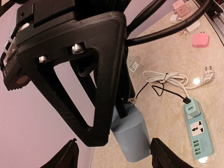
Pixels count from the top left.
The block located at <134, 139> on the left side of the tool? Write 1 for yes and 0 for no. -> 0
